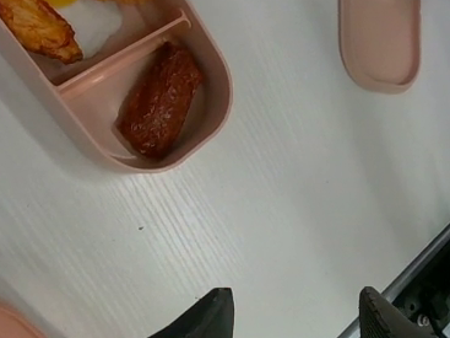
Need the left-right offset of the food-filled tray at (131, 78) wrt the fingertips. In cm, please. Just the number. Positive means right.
-10.5
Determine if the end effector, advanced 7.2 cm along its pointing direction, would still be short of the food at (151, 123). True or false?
true
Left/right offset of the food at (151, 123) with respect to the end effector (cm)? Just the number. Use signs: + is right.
-9.1
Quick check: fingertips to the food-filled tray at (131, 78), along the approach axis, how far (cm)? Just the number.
19.5
